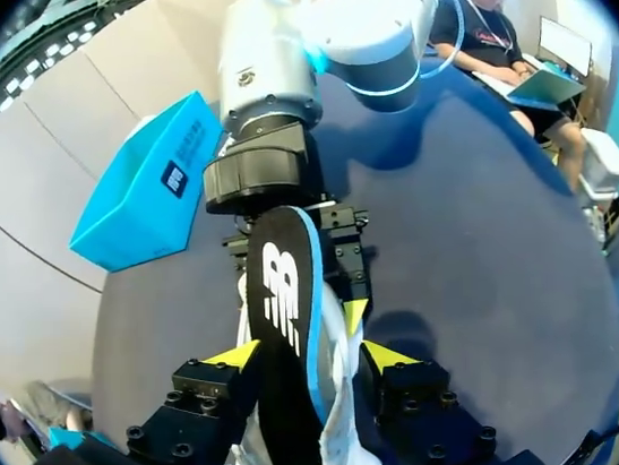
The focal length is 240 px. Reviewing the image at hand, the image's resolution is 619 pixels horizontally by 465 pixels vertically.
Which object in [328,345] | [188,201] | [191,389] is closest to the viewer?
[191,389]

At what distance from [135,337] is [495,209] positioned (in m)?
0.583

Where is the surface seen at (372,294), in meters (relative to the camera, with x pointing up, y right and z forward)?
(-0.063, 0.065, 0.234)

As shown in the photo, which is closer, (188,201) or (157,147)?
(157,147)

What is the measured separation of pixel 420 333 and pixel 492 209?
0.587 feet

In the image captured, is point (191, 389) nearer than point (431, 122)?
Yes

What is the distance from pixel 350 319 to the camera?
175 mm

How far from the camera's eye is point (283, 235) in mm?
114

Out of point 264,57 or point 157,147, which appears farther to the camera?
point 157,147

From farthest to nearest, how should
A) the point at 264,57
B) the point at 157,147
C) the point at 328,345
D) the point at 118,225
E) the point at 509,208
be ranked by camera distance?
the point at 157,147 → the point at 118,225 → the point at 509,208 → the point at 264,57 → the point at 328,345

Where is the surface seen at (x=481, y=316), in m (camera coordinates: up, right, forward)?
(-0.079, 0.171, 0.182)

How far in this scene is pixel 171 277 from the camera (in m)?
0.344

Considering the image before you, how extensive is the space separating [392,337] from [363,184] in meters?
0.198

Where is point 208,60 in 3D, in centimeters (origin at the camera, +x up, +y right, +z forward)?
(163.0, -93.3, 166.4)

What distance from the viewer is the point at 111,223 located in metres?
0.277

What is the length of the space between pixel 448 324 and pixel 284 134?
0.224 m

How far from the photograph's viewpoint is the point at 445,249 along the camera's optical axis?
0.231 metres

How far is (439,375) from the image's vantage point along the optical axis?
70 mm

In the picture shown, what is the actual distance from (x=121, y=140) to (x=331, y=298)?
227.1cm

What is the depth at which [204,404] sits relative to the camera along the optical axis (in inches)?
2.34

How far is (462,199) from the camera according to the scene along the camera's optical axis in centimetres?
25.4

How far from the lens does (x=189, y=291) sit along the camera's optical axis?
12.42 inches

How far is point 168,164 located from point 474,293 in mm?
474
